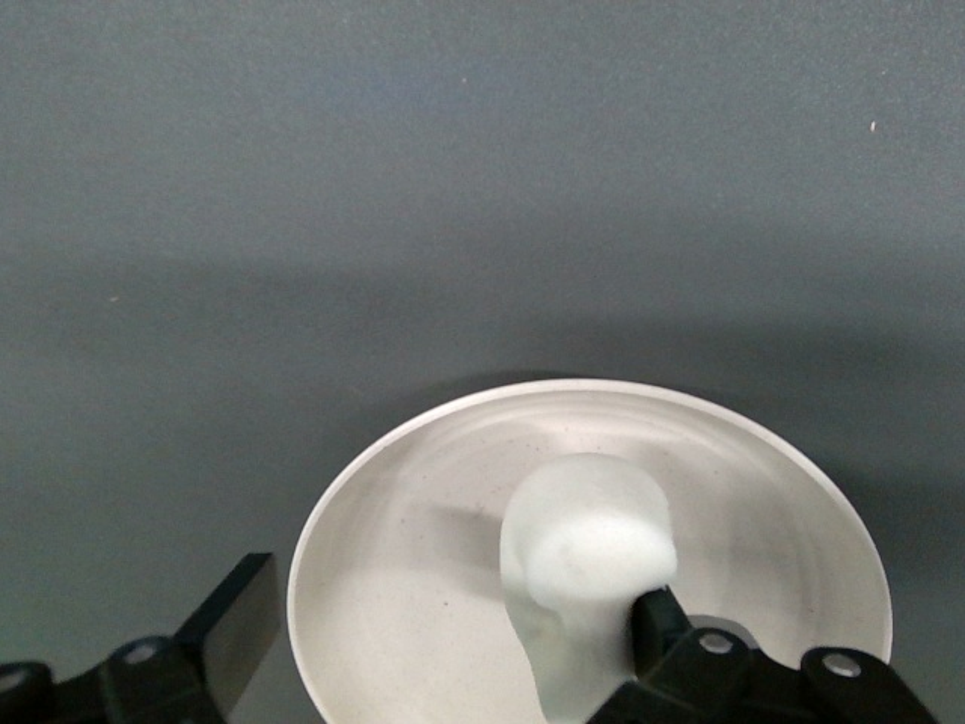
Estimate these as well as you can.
Gripper needs to go left or right to reach the off-white bun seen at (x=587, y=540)?
Answer: Right
gripper axis vs the plate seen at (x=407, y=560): inside 1 centimeter?
Answer: No
What's the along-axis gap between the gripper tips and the plate in centimetres?
Answer: About 5.6 centimeters
depth of the off-white bun
(in centimetres)
Answer: About 13.2 centimeters
Going by the picture from the wrist, should the gripper shift up or shift down to point at the off-white bun?
Answer: Up
